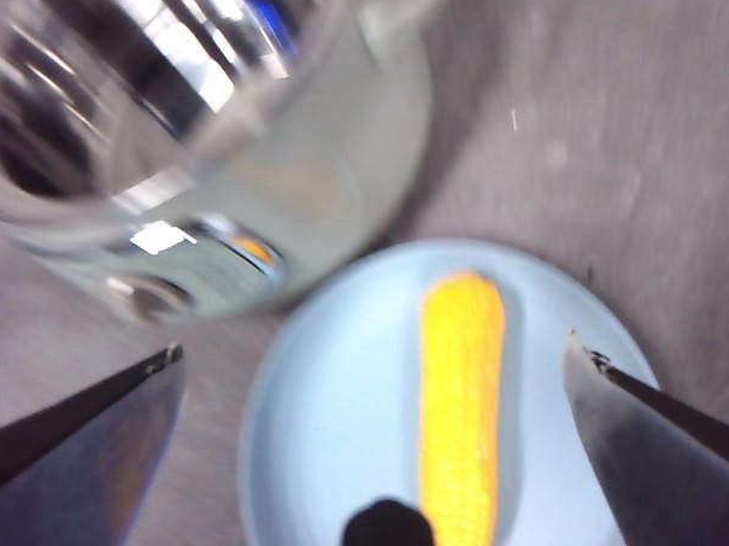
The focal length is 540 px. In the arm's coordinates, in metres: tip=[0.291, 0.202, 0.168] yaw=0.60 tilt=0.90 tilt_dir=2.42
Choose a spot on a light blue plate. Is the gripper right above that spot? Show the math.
Light blue plate: pixel (328, 446)
Spot straight below the gripper: (456, 441)
Offset right in the image: about -0.072 m
Offset up in the image: about 0.006 m
Image right, in the arm's axes = (cos(yaw), sin(yaw)) = (cos(0.60), sin(0.60)) = (0.825, 0.565)
Image up, in the arm's axes = (-sin(yaw), cos(yaw)) = (-0.565, 0.825)
Move = offset right * image right + offset up * image up = -0.072 * (0.825, 0.565) + 0.006 * (-0.565, 0.825) = (-0.063, -0.036) m
Target = tip + move = (0.291, 0.202) + (-0.063, -0.036) = (0.228, 0.166) m
Length of the move = sqrt((-0.063)^2 + (-0.036)^2) = 0.073 m
Lined up (within 0.02 m)? 0.073 >= 0.02, so no
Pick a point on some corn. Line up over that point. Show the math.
Corn: pixel (462, 316)
Spot straight below the gripper: (456, 441)
Offset right in the image: about 0.006 m
Offset up in the image: about 0.055 m
Image right, in the arm's axes = (cos(yaw), sin(yaw)) = (cos(0.60), sin(0.60)) = (0.825, 0.565)
Image up, in the arm's axes = (-sin(yaw), cos(yaw)) = (-0.565, 0.825)
Move = offset right * image right + offset up * image up = 0.006 * (0.825, 0.565) + 0.055 * (-0.565, 0.825) = (-0.026, 0.049) m
Target = tip + move = (0.291, 0.202) + (-0.026, 0.049) = (0.265, 0.251) m
Length of the move = sqrt((-0.026)^2 + 0.049^2) = 0.055 m
Lined up before moving (within 0.02 m)? 0.055 >= 0.02, so no
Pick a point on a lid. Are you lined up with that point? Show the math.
Lid: pixel (133, 75)
Spot straight below the gripper: (456, 441)
Offset right in the image: about -0.186 m
Offset up in the image: about 0.223 m
Image right, in the arm's axes = (cos(yaw), sin(yaw)) = (cos(0.60), sin(0.60)) = (0.825, 0.565)
Image up, in the arm's axes = (-sin(yaw), cos(yaw)) = (-0.565, 0.825)
Move = offset right * image right + offset up * image up = -0.186 * (0.825, 0.565) + 0.223 * (-0.565, 0.825) = (-0.279, 0.079) m
Target = tip + move = (0.291, 0.202) + (-0.279, 0.079) = (0.012, 0.281) m
Length of the move = sqrt((-0.279)^2 + 0.079^2) = 0.290 m
Lined up (within 0.02 m)? 0.290 >= 0.02, so no
